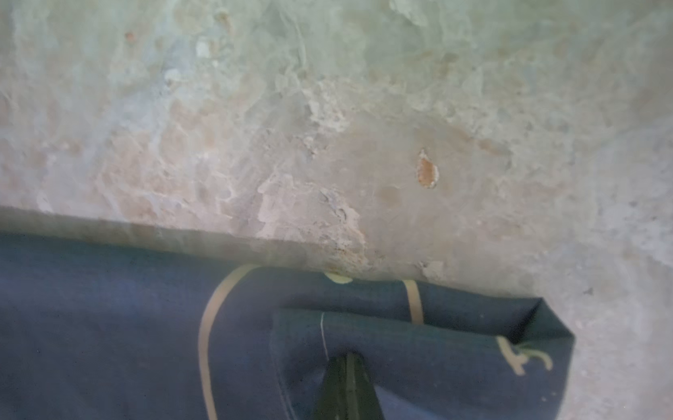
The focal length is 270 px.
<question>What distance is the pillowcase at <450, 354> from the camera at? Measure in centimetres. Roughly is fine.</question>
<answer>about 8 cm</answer>
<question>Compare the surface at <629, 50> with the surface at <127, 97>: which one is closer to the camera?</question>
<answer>the surface at <629, 50></answer>
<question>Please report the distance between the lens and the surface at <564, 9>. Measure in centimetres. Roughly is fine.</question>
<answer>about 8 cm</answer>
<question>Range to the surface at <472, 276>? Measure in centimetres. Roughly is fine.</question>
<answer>about 10 cm</answer>
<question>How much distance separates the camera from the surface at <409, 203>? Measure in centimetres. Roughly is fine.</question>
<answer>about 10 cm</answer>
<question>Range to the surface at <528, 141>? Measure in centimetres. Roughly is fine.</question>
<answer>about 9 cm</answer>
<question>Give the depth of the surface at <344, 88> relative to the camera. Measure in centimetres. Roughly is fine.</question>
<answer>about 10 cm</answer>
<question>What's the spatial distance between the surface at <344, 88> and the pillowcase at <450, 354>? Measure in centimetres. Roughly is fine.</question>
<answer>about 9 cm</answer>
